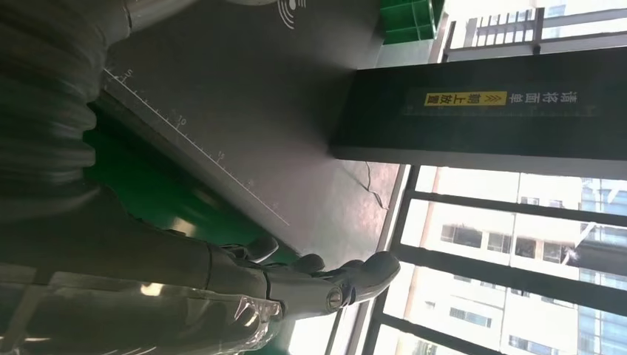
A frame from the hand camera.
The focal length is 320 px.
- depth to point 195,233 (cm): 35.5
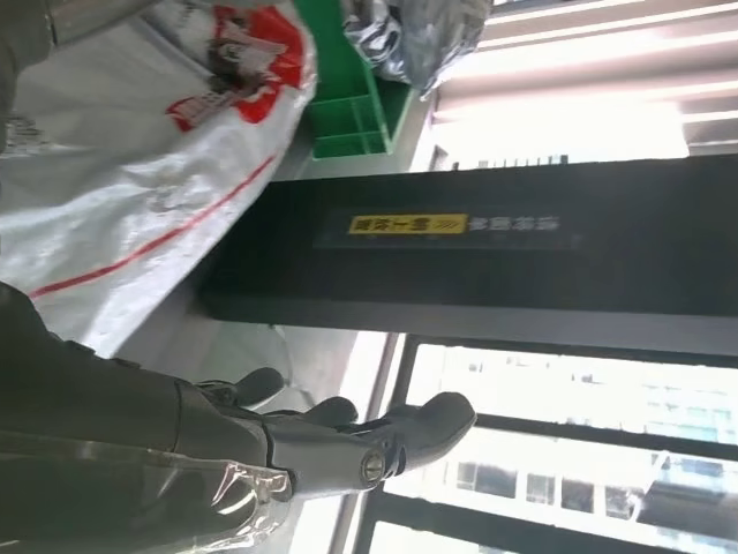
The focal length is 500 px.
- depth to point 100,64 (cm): 23.7
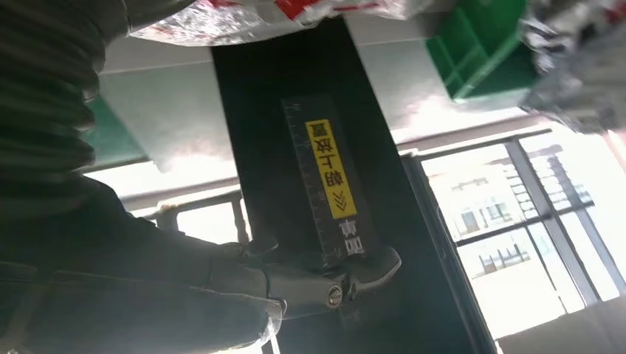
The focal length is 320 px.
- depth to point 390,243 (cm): 28.2
